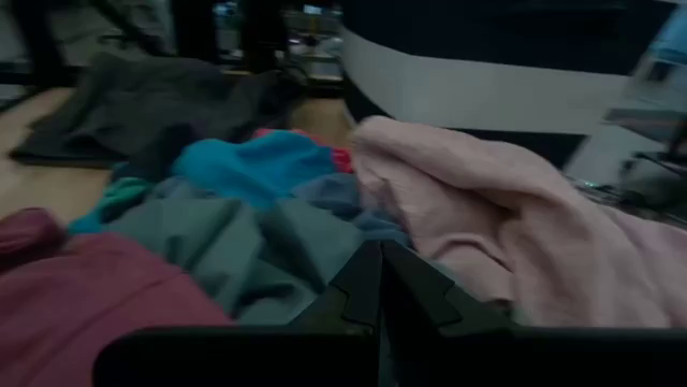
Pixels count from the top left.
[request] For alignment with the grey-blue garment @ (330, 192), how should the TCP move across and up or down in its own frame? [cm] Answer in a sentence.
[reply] You'd move 2.6 cm left and 5.7 cm down.
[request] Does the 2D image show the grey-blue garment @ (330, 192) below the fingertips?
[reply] No.
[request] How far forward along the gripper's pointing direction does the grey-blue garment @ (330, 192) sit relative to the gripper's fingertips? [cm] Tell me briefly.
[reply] 21.0 cm or so.
